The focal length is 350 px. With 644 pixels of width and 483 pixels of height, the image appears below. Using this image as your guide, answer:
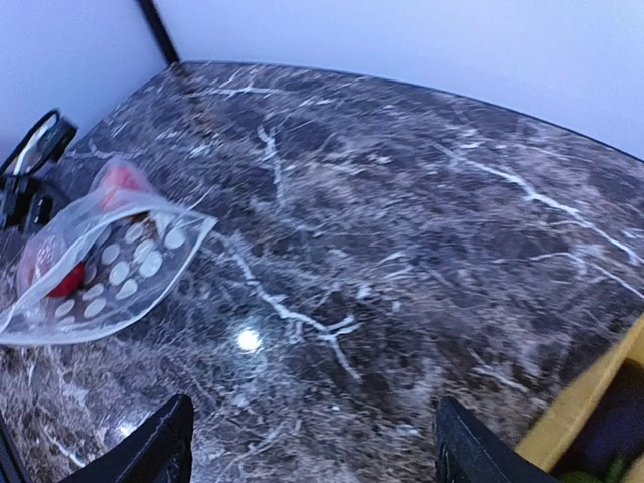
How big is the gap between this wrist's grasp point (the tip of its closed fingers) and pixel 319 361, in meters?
0.17

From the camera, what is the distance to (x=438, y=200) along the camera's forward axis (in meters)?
0.33

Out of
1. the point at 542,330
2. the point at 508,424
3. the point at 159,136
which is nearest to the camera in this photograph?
the point at 508,424

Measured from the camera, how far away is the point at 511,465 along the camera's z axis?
55 millimetres

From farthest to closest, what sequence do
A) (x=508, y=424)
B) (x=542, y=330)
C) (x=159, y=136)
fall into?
(x=159, y=136), (x=542, y=330), (x=508, y=424)

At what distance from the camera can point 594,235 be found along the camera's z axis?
26.4cm

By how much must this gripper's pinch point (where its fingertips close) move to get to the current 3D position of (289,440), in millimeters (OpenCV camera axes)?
(-18, 96, 135)

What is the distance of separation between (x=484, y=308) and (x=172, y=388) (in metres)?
0.28

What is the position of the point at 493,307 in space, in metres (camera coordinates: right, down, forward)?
(0.149, 0.054, 0.254)

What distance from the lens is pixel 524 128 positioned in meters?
0.37

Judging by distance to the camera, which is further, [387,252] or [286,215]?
[286,215]

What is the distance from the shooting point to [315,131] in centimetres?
43.2

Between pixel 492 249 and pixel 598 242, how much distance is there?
0.12 m

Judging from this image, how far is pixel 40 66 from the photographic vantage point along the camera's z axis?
516mm

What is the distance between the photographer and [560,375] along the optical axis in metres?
0.21

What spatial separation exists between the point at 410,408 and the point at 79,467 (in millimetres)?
311

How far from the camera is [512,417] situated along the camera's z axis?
201 mm

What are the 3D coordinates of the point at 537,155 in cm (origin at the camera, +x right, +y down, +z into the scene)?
(26.4, -10.2, 33.7)

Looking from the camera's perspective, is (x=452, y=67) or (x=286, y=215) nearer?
(x=286, y=215)

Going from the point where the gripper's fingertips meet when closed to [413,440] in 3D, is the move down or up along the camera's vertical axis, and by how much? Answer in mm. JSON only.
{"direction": "down", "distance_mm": 89}

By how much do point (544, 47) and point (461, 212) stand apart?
0.26 m

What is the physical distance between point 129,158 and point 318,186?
0.35m

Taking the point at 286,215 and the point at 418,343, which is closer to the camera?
the point at 418,343

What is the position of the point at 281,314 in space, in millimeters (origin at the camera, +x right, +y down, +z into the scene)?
(-27, 62, 293)

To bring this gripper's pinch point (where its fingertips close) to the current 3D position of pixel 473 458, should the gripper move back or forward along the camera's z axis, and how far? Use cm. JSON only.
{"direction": "back", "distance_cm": 2.8}

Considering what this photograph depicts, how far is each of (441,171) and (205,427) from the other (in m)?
0.34

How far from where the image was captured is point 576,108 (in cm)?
34.3
